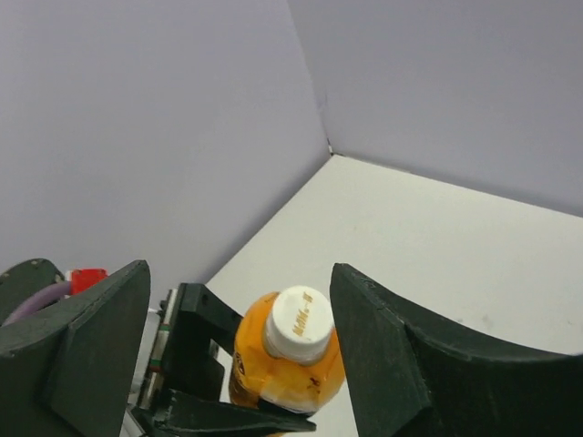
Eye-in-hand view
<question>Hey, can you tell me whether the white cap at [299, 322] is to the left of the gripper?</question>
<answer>Nope.</answer>
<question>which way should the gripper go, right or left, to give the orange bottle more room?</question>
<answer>Left.</answer>
